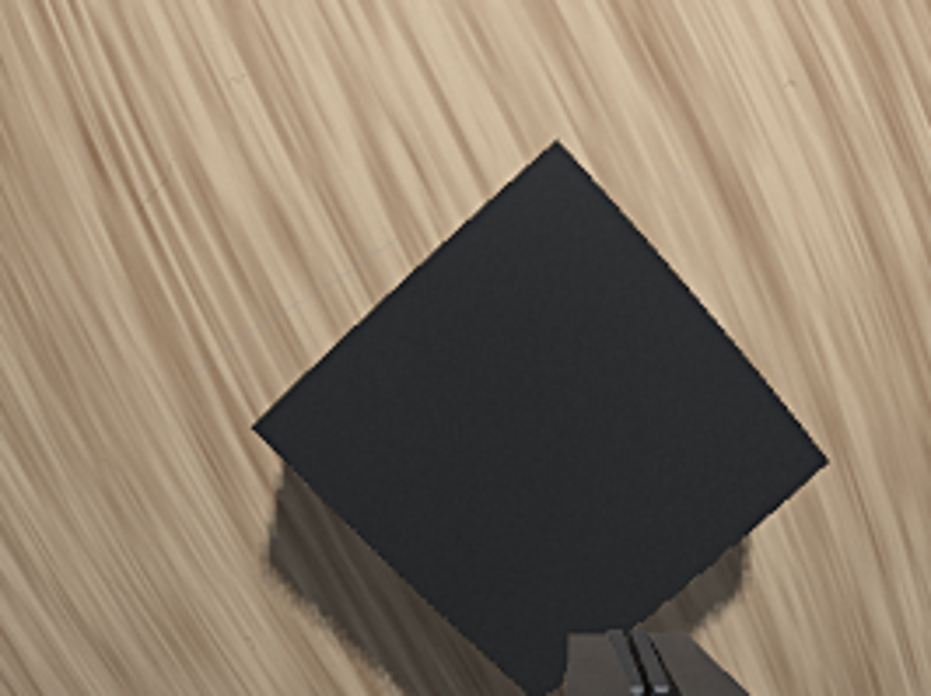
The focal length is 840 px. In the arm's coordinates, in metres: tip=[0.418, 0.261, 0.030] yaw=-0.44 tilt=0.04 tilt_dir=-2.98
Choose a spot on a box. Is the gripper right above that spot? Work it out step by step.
Box: pixel (544, 428)
Going straight down, the gripper lands at: (559, 449)
Gap right in the picture ~ -0.004 m
Gap up in the picture ~ 0.005 m
Picture right, in the arm's axes = (cos(yaw), sin(yaw)) = (cos(-0.44), sin(-0.44)) = (0.905, -0.426)
Picture up, in the arm's axes = (-sin(yaw), cos(yaw)) = (0.426, 0.905)
Move = gap right * picture right + gap up * picture up = -0.004 * (0.905, -0.426) + 0.005 * (0.426, 0.905) = (-0.001, 0.006) m
Target = tip + move = (0.418, 0.261) + (-0.001, 0.006) = (0.417, 0.267) m
Distance to move = sqrt((-0.001)**2 + 0.006**2) = 0.006 m
Lined up (within 0.02 m)? 0.006 < 0.02, so yes
